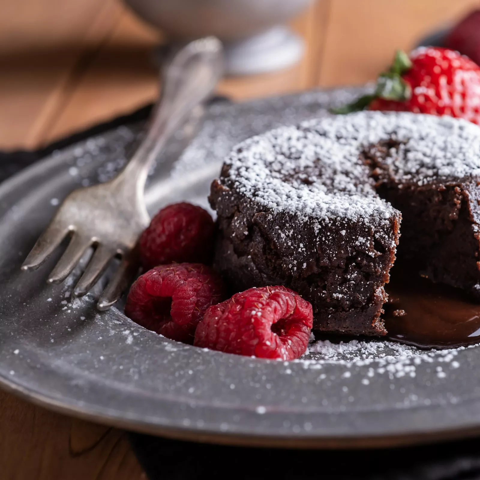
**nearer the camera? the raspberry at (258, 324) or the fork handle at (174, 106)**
the raspberry

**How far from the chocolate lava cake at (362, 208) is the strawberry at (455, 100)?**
2.4 inches

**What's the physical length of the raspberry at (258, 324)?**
1.0 inches

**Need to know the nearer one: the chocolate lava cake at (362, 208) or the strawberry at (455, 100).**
the chocolate lava cake

